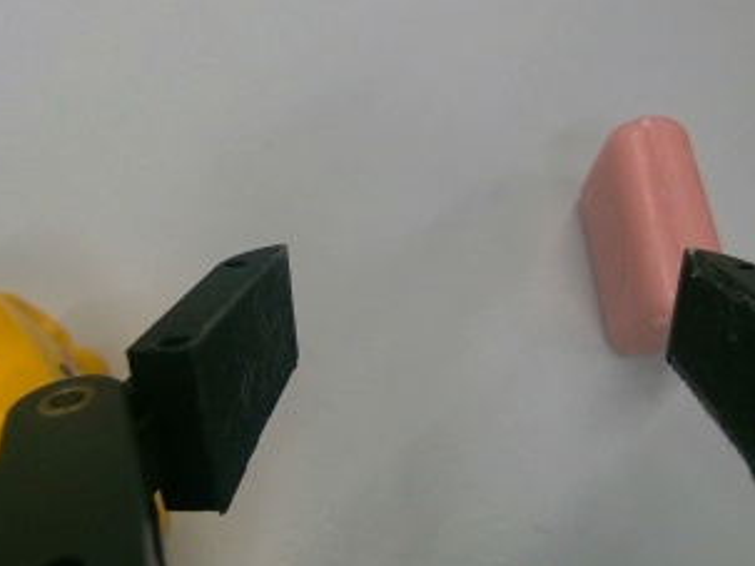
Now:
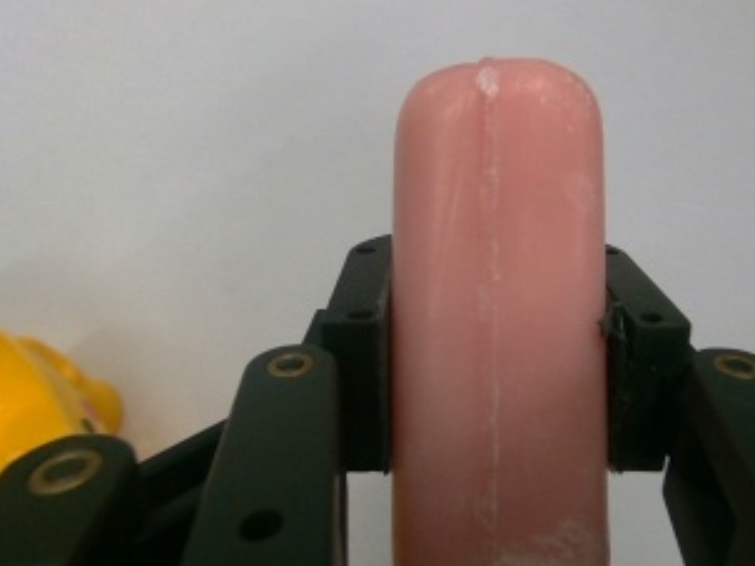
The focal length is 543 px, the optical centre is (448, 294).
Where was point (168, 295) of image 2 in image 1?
[153, 266]
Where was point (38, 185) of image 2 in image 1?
[27, 171]
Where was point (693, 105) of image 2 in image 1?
[662, 61]
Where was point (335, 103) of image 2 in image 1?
[311, 80]
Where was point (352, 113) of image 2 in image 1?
[328, 88]
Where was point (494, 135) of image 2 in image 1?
moved
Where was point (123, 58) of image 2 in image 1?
[107, 51]
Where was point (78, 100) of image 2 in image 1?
[64, 91]
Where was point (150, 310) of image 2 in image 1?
[136, 281]
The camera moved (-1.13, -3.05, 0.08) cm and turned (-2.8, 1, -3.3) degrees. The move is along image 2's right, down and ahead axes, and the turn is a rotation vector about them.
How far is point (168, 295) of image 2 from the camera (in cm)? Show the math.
Match in image 1: (153, 266)
Lens distortion: small
Without the rotation = (153, 266) rotated by (2.8, -1, 3.3) degrees = (142, 221)
Shift in y = 221 - 295 = -74 px
Pixels from centre = 221 - 294 = -73 px
Depth = (focal length * move down - pixels from centre * move ahead) / shift = (543 * (-3.05) - (-73) * 0.08) / (-74) = (-1656.15 - (-5.84)) / (-74) = -1650.31 / (-74) = 22.3 cm
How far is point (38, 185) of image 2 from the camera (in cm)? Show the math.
Match in image 1: (27, 171)
Lens distortion: small
Without the rotation = (27, 171) rotated by (2.8, -1, 3.3) degrees = (15, 116)
Shift in y = 116 - 185 = -69 px
Pixels from centre = 116 - 294 = -178 px
Depth = (focal length * move down - pixels from centre * move ahead) / shift = (543 * (-3.05) - (-178) * 0.08) / (-69) = (-1656.15 - (-14.24)) / (-69) = -1641.91 / (-69) = 23.8 cm
